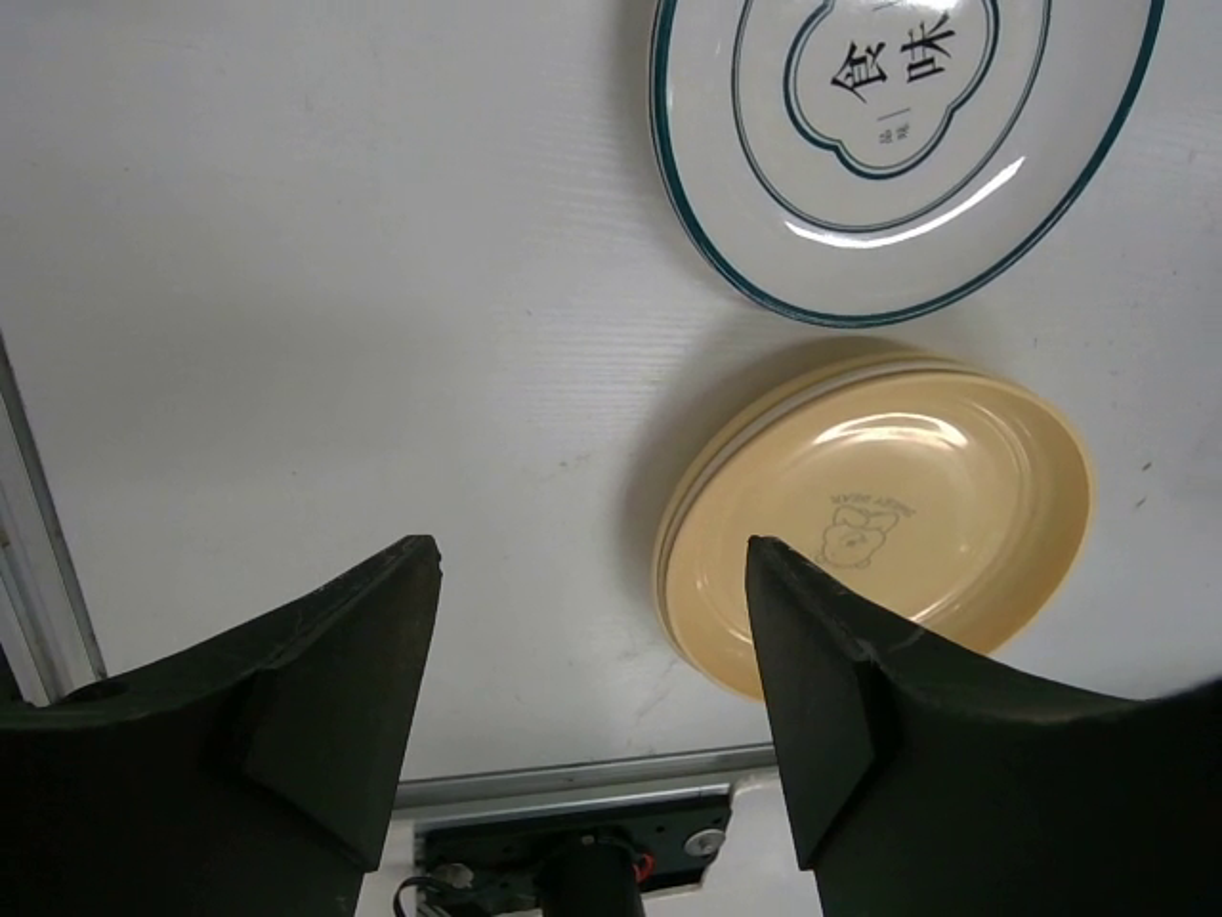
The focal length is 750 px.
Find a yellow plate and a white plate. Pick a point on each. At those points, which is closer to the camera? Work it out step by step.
Yellow plate: pixel (936, 486), depth: about 36.3 cm
White plate: pixel (867, 153), depth: about 27.3 cm
Depths: 27.3 < 36.3
Closer: white plate
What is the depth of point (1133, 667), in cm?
52.5
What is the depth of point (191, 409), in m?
0.274
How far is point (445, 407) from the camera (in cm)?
29.6
